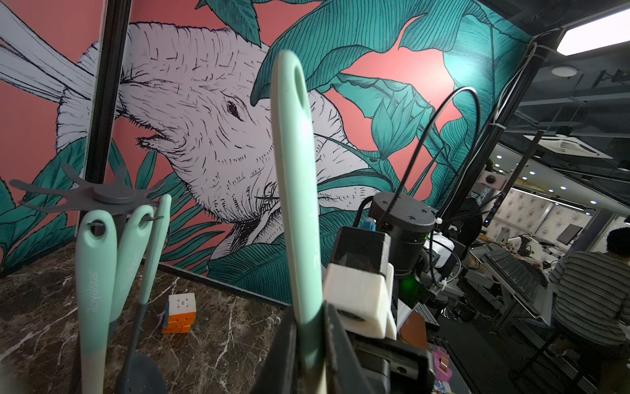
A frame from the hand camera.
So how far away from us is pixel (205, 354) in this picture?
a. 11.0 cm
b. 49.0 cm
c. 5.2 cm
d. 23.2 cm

b. 49.0 cm

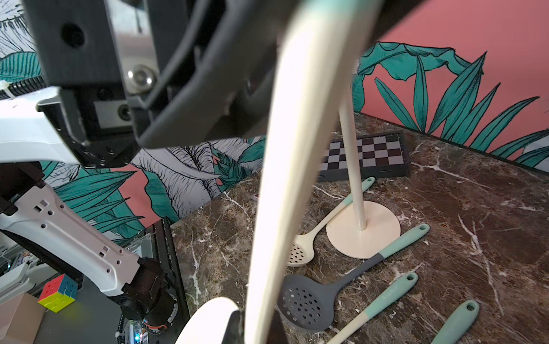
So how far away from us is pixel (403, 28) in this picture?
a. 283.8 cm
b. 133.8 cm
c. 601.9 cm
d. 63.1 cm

d. 63.1 cm

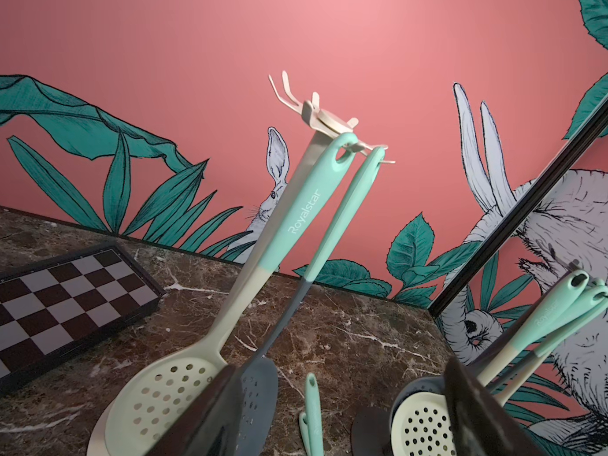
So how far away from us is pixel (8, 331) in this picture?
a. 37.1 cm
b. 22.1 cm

a. 37.1 cm

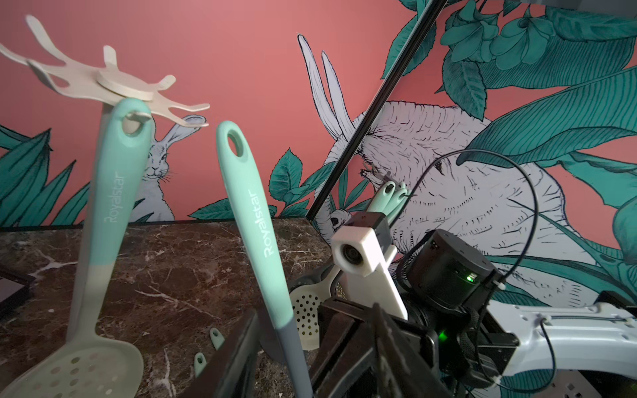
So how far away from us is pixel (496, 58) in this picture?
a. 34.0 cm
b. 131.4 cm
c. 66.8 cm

c. 66.8 cm

